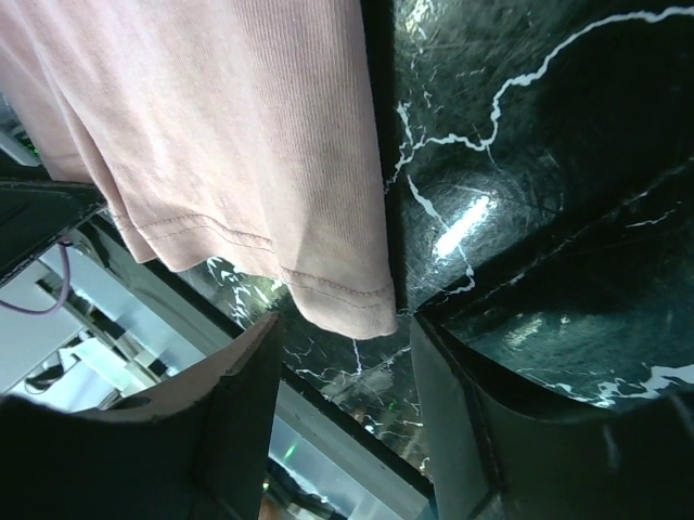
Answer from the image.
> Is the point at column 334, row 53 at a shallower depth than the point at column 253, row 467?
Yes
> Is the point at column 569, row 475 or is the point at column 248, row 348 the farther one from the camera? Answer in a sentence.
The more distant is the point at column 248, row 348.
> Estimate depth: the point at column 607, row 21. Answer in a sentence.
It's 6.1 centimeters away.
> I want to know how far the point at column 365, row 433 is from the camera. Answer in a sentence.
The point at column 365, row 433 sits about 31.5 centimeters away.
